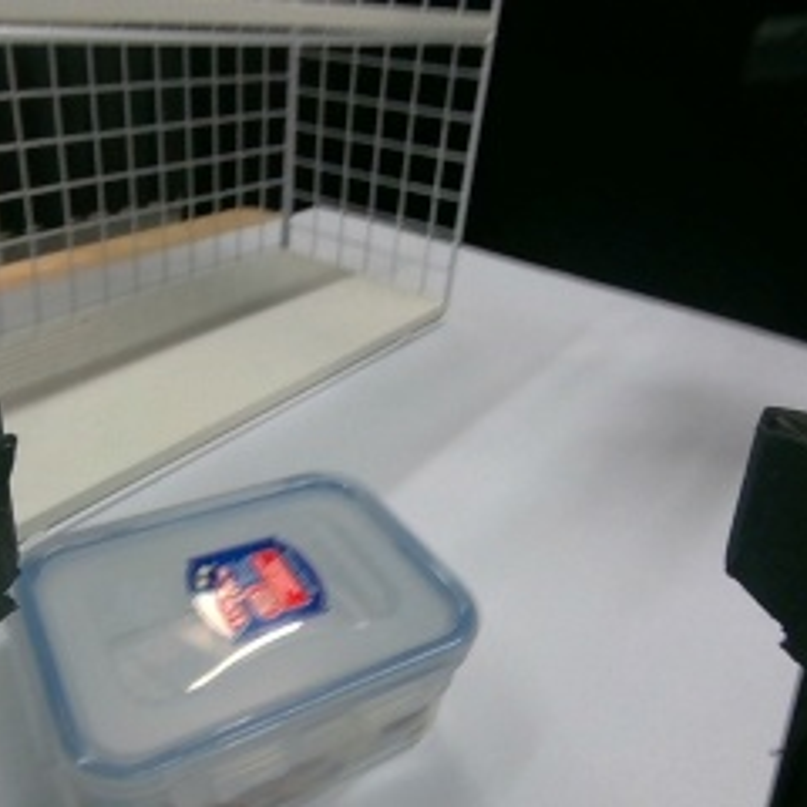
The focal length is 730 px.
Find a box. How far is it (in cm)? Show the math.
Position in the image: (247, 623)
Edge pixels: (45, 700), (470, 596)
Span in pixels = √((470 − 45)² + (700 − 596)²) = 438 px
Physical span ≈ 11.9 cm
Distance = focal length × physical span / span in pixels = 730 × 11.9 / 438 = 19.8 cm
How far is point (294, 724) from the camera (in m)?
0.178
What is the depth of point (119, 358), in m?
0.415
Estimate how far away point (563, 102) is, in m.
0.712
